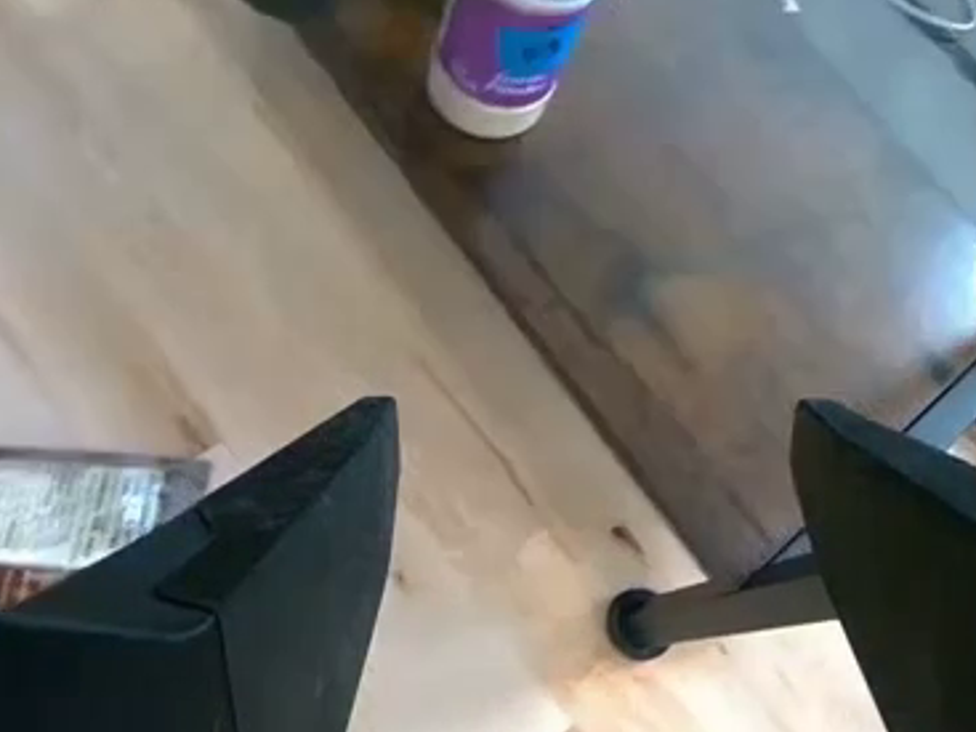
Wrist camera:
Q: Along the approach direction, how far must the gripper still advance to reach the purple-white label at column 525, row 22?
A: 184 mm
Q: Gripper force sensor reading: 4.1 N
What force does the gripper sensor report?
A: The gripper force sensor reports 4.1 N.
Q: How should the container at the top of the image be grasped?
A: Gently, around its sides
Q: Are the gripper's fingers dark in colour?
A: Yes, they are
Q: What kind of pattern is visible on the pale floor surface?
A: Wood grain
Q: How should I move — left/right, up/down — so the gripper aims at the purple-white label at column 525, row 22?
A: Left 8 mm, up 39 mm
